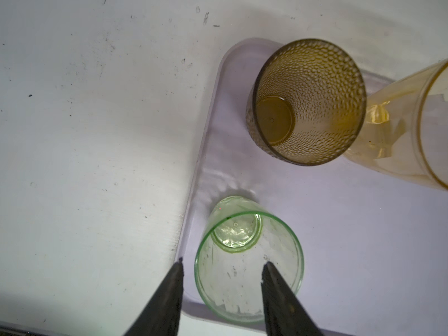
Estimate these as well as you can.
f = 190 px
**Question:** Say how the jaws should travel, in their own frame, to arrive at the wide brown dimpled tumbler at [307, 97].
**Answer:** right 3.0 inches / up 2.5 inches / forward 4.3 inches

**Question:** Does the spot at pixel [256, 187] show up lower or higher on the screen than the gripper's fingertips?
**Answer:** higher

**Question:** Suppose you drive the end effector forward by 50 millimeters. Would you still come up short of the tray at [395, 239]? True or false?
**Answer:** true

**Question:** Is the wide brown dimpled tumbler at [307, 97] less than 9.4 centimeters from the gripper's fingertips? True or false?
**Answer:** false

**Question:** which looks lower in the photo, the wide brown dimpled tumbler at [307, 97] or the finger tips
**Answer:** the finger tips

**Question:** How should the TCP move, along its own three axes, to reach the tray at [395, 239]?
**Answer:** right 7.8 inches / down 3.1 inches / forward 3.6 inches

